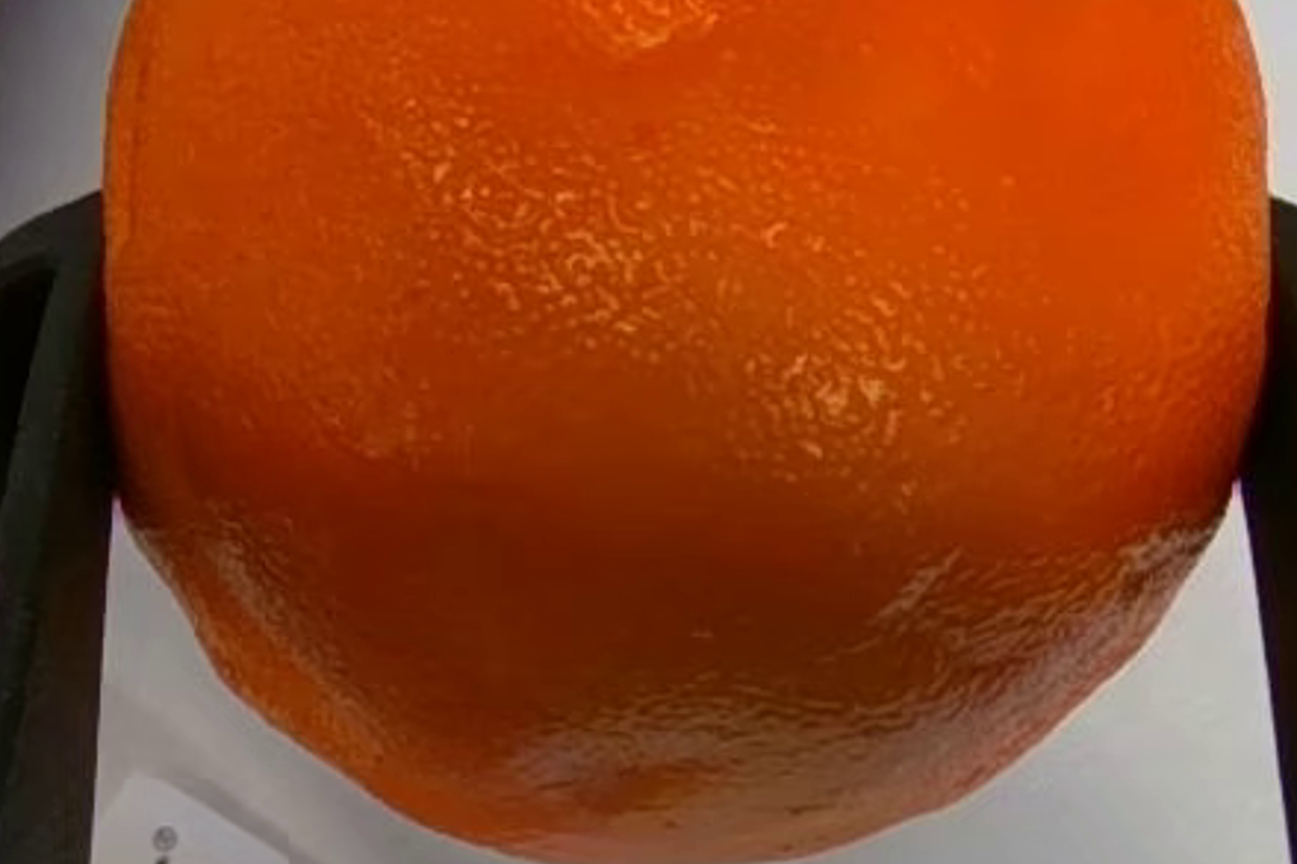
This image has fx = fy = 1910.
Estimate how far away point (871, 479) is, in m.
0.097
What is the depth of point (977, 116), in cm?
9.9
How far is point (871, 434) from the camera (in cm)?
9.6
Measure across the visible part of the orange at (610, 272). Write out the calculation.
True size ≈ 6.7 cm
Edge pixels: (107, 272), (1266, 272)
Apparent size = 1266 - 107 = 1159 px
